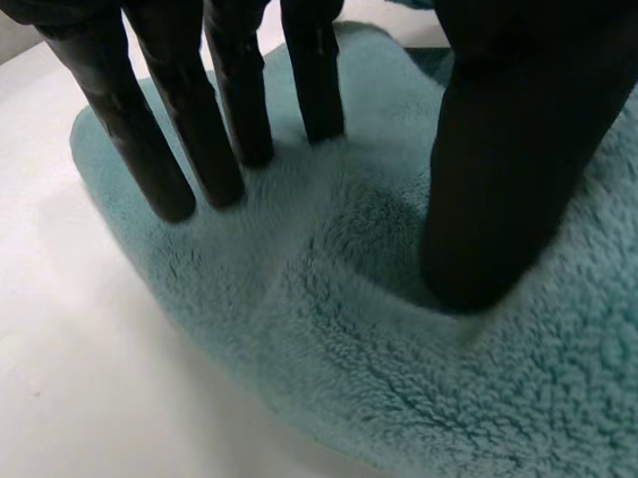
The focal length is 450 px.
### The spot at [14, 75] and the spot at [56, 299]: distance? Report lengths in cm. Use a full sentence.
In the real scene, the spot at [14, 75] and the spot at [56, 299] are separated by 45.9 centimetres, point to point.

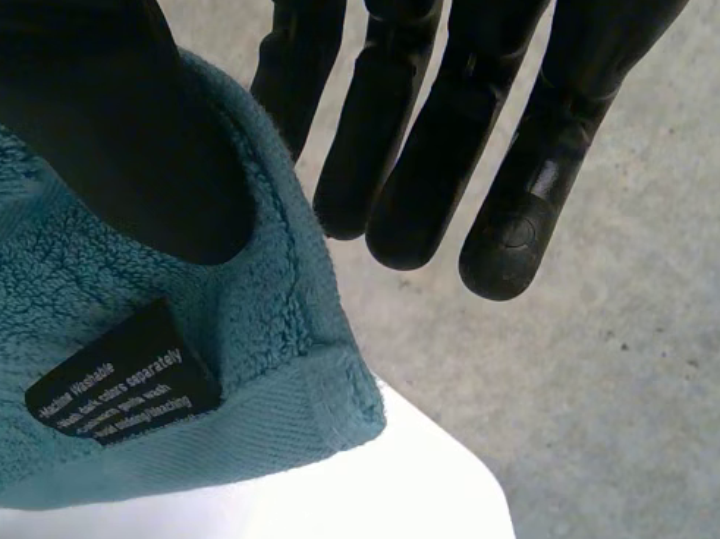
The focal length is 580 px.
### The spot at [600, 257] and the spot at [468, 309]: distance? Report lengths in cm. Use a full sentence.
In the real scene, the spot at [600, 257] and the spot at [468, 309] are separated by 15.1 centimetres, point to point.

